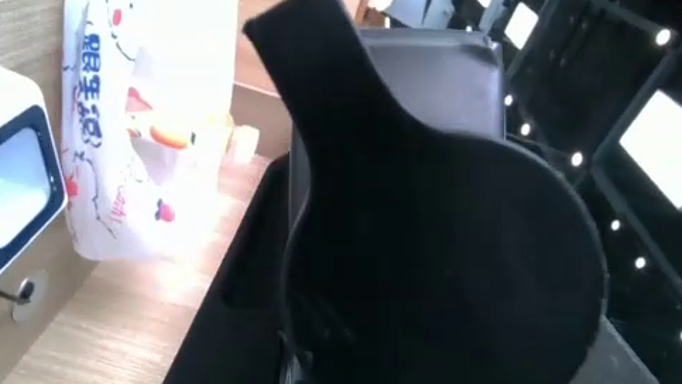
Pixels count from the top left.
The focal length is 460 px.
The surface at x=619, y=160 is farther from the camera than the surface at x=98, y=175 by 3.38 m.
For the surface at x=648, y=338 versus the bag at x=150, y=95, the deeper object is the surface at x=648, y=338.
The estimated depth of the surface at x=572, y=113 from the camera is 4.47 m.
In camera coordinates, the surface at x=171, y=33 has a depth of 0.50 m.
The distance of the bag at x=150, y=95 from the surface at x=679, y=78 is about 4.16 m.
